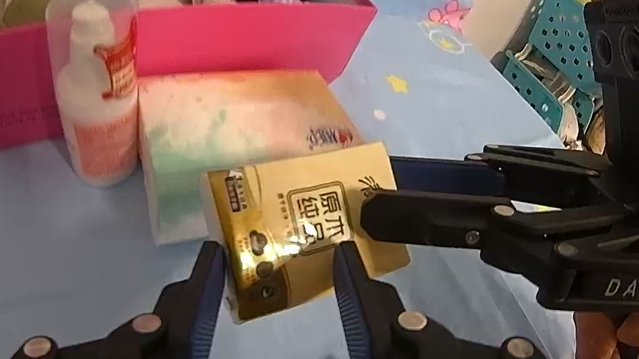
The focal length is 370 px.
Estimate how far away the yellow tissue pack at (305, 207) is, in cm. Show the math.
Real span: about 4.8 cm
Opposite edges: (296, 157), (322, 294)
Apparent span = sqrt((322 - 296)^2 + (294 - 157)^2) = 139 px
Distance from the camera = focal length * real span / apparent span = 370 * 4.8 / 139 = 12.8 cm
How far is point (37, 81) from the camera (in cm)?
17.5
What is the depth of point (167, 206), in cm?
16.4
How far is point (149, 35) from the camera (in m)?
0.187
